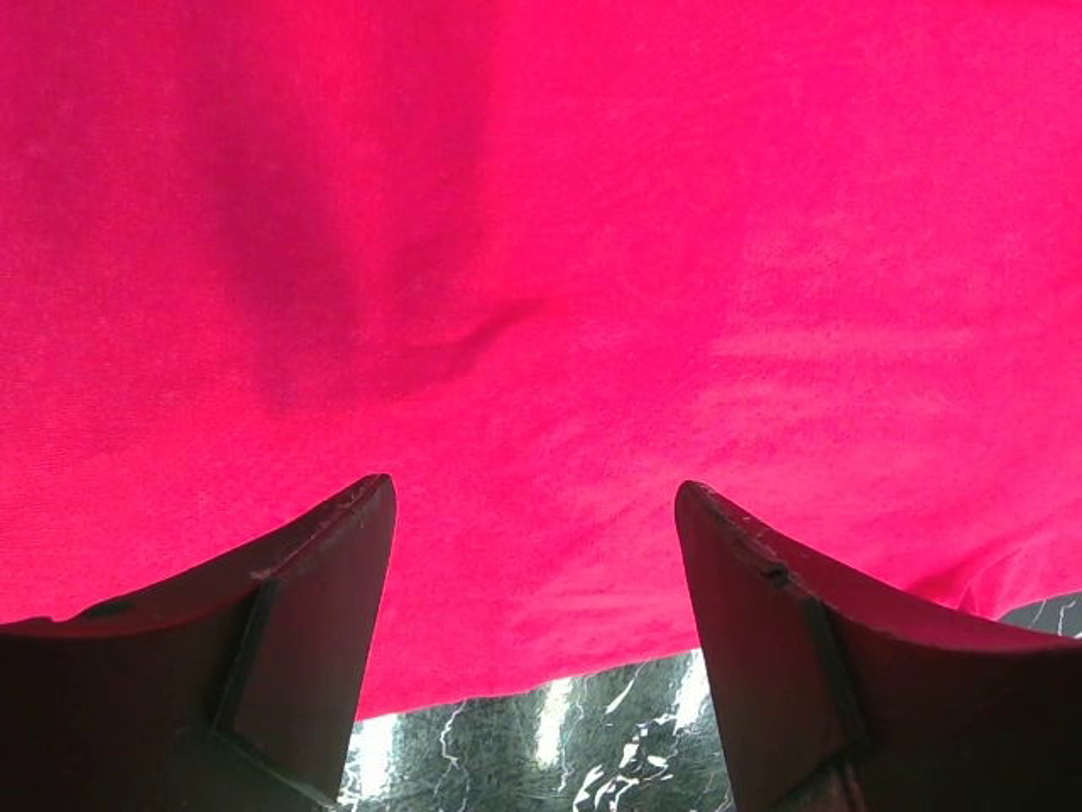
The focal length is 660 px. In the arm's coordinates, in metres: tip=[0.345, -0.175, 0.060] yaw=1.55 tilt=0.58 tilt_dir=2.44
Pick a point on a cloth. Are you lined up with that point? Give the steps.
Cloth: pixel (541, 254)
Going straight down, the gripper lands at: (475, 419)
Offset right in the image ≈ 0.019 m
Offset up in the image ≈ 0.045 m
Image right, in the arm's axes = (cos(yaw), sin(yaw)) = (cos(1.55), sin(1.55)) = (0.021, 1.000)
Image up, in the arm's axes = (-sin(yaw), cos(yaw)) = (-1.000, 0.021)
Move = offset right × image right + offset up × image up = 0.019 × (0.021, 1.000) + 0.045 × (-1.000, 0.021) = (-0.045, 0.020) m
Goal = tip + move = (0.345, -0.175) + (-0.045, 0.020) = (0.300, -0.155) m
Distance to move = √((-0.045)² + 0.020²) = 0.049 m
Lined up (within 0.02 m)? 0.049 ≥ 0.02, so no
